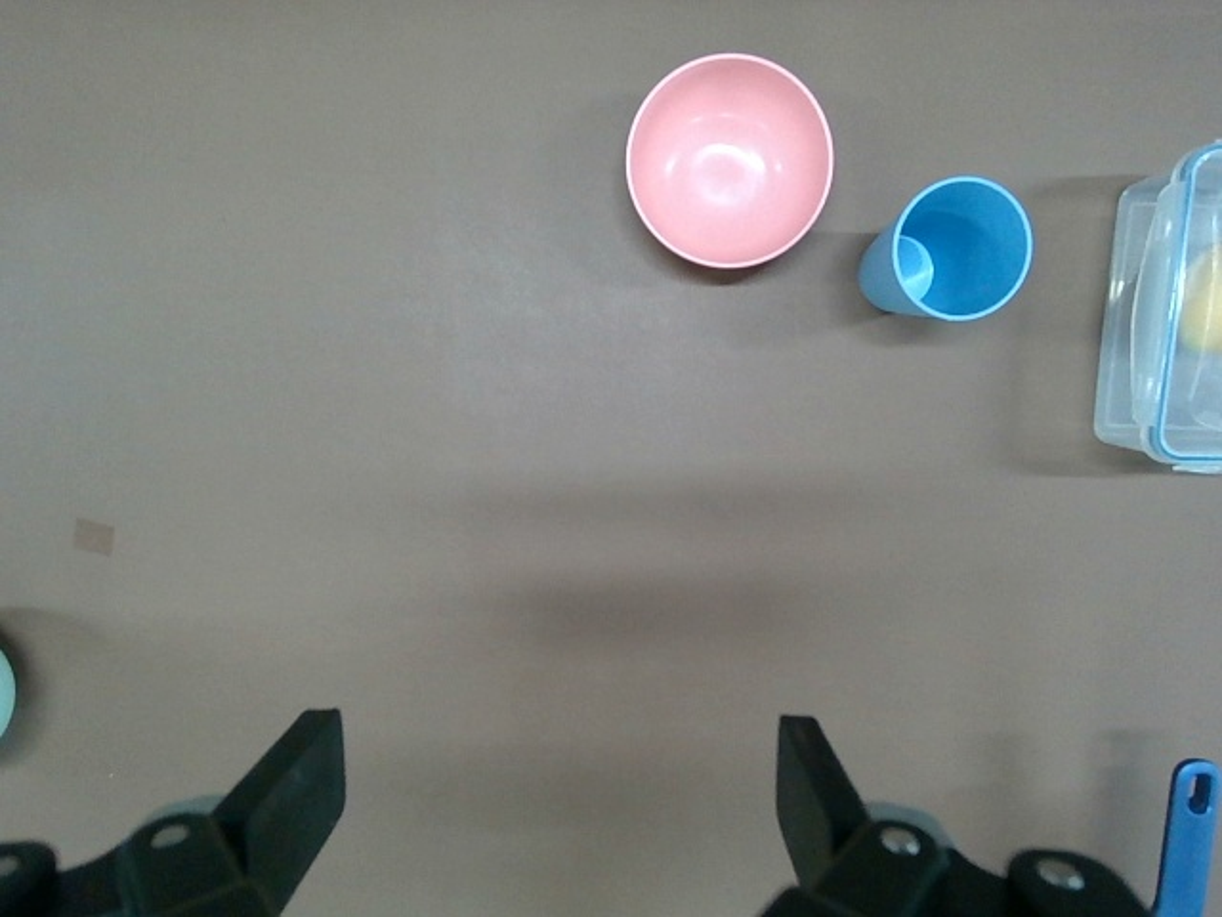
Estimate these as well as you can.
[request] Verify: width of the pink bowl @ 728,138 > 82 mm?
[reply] yes
